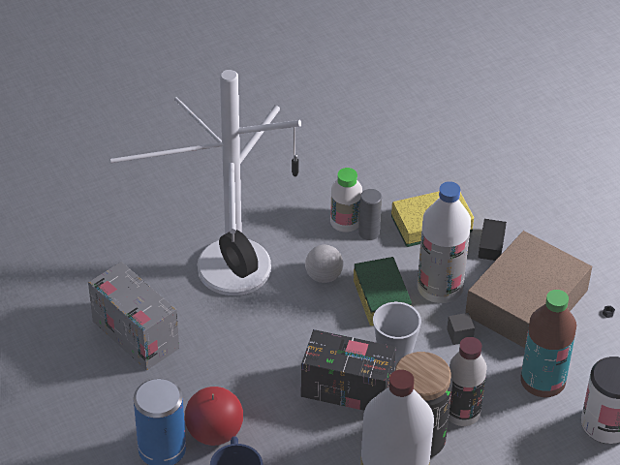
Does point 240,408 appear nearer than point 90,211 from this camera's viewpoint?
Yes

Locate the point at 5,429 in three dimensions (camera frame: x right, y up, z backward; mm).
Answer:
(-426, -276, -2448)

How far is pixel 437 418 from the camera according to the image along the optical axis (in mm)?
2354

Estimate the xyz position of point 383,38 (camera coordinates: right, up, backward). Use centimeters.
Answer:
(12.7, 33.7, -303.4)

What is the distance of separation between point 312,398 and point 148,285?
0.29m

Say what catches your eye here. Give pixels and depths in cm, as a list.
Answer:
- sponge (379, 285): 259.2 cm
- block (460, 327): 254.6 cm

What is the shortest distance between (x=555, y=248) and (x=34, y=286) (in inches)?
30.89

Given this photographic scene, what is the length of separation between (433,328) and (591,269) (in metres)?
0.25

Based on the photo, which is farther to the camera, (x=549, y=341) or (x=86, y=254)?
(x=86, y=254)

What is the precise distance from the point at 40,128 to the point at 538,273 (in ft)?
2.82

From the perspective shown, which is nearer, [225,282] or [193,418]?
[193,418]

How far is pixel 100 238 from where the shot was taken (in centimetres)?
270.0

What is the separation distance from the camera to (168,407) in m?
2.33

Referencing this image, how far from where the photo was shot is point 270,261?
265.8cm

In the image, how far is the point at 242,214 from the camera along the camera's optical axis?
274.0 cm

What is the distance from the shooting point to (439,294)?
2605 mm

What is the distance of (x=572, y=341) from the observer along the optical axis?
2.43 metres

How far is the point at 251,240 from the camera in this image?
105.61 inches
